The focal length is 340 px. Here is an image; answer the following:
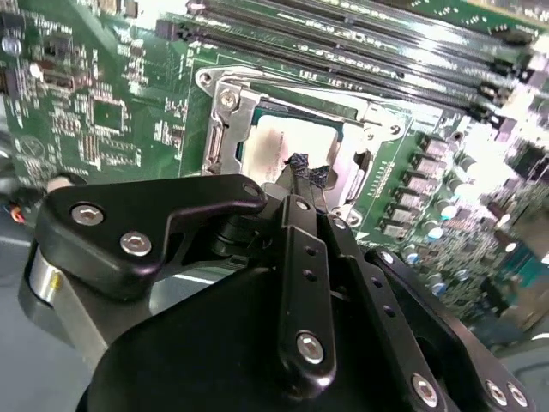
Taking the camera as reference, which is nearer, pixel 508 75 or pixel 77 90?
pixel 508 75

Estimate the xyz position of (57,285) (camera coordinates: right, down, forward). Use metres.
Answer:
(-0.046, 0.017, 0.072)

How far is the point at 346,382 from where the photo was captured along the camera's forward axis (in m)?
0.067

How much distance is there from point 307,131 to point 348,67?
0.033m

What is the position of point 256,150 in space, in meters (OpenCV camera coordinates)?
(-0.008, -0.026, 0.167)

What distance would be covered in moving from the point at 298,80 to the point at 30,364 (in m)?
0.185

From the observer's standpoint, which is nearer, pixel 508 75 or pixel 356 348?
pixel 356 348

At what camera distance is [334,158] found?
0.167m

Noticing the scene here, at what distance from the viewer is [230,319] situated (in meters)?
0.070

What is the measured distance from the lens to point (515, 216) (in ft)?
0.626

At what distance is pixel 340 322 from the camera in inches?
3.27

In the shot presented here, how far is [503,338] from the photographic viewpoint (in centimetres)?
20.8

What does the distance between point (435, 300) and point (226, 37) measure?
130 millimetres

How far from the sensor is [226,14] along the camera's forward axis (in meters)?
0.140

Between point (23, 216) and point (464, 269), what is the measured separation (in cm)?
25.9

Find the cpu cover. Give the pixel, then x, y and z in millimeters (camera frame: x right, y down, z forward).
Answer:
[225, 129], at (-23, -36, 165)

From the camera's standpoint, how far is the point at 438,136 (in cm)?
16.8

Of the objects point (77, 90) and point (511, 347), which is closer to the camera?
point (77, 90)
